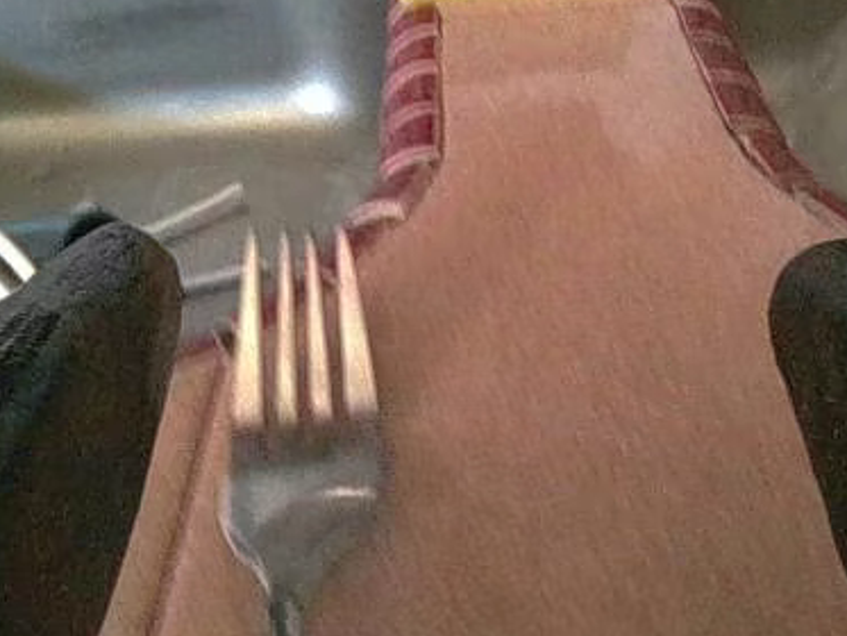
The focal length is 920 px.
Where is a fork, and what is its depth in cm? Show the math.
Position in the image: (300, 489)
Opposite edges: (224, 499), (373, 512)
Apparent size = sqrt((373 - 224)^2 + (512 - 499)^2) = 150 px
Physical size: about 2.3 cm
Distance = focal length * physical size / apparent size = 920 * 2.3 / 150 = 14.1 cm
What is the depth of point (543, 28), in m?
0.239
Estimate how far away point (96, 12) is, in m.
0.451
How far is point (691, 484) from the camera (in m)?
0.130
